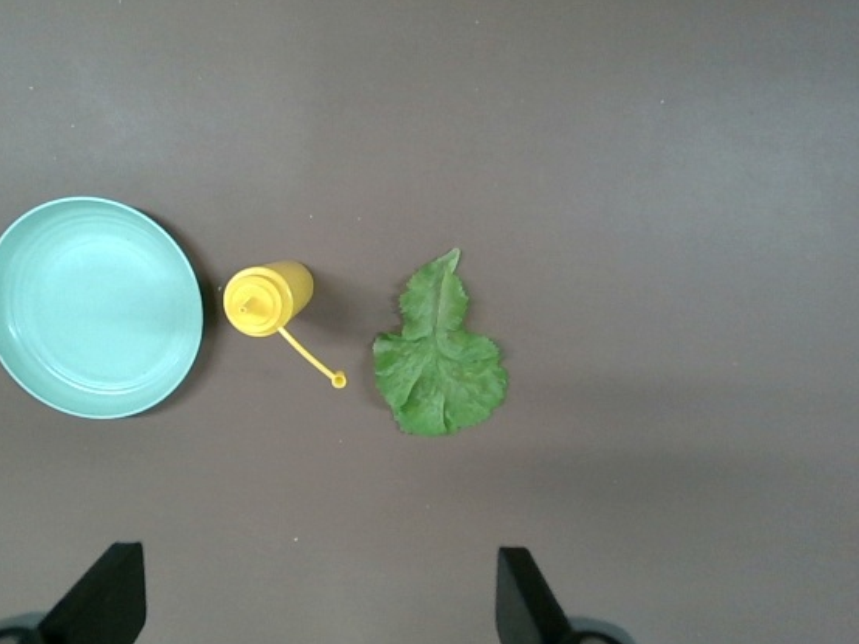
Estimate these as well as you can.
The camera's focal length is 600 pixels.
**Question:** After turning the printed photo 360 degrees, which side of the green lettuce leaf is the yellow bottle @ (x=264, y=295) on, right or left?
**Answer:** Left

**Question:** If I'm facing the camera, should I look to my right or left of the yellow bottle @ (x=264, y=295) to find the green lettuce leaf?
**Answer:** Left

